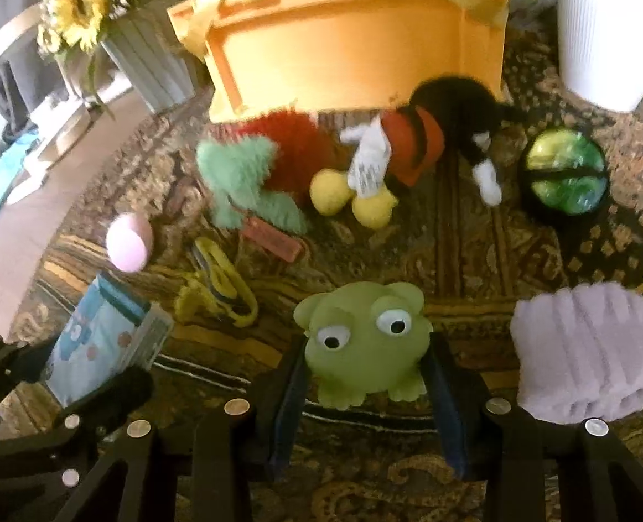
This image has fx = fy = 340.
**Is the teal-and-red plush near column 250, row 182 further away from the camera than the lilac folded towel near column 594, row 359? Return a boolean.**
True

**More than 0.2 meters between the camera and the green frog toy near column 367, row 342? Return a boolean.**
False

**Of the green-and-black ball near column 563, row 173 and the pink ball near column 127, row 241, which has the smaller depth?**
The green-and-black ball

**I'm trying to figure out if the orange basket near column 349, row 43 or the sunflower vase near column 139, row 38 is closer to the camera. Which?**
The orange basket

